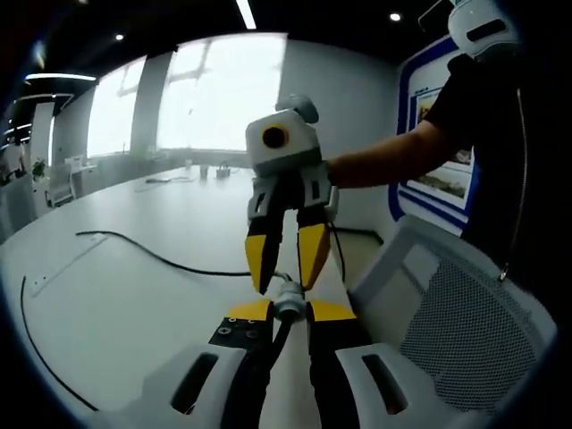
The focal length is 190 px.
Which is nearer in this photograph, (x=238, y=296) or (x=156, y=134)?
(x=238, y=296)

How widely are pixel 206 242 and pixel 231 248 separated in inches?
2.46

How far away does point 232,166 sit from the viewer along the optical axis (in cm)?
229.8

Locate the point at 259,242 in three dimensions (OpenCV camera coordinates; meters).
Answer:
(-0.024, 0.021, 0.151)

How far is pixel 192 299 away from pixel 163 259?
5.10 inches

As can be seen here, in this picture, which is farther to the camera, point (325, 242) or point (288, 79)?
point (288, 79)

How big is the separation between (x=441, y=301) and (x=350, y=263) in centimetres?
179.1

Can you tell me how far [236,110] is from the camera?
207.9 centimetres

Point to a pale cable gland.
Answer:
(288,305)

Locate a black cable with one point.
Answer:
(188, 269)

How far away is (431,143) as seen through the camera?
25.9 cm

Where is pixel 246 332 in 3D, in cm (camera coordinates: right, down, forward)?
(-2.0, 5.3, 7.4)

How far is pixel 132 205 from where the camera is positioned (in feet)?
1.77

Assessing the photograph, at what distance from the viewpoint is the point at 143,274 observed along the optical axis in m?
0.25

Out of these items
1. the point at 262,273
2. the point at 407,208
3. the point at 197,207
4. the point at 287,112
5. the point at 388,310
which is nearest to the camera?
the point at 262,273

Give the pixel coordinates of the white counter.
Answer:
(135,305)

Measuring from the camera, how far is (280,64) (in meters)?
1.84

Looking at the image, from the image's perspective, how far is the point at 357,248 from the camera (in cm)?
215.0

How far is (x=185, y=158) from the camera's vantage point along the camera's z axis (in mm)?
2259

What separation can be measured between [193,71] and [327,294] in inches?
119.94
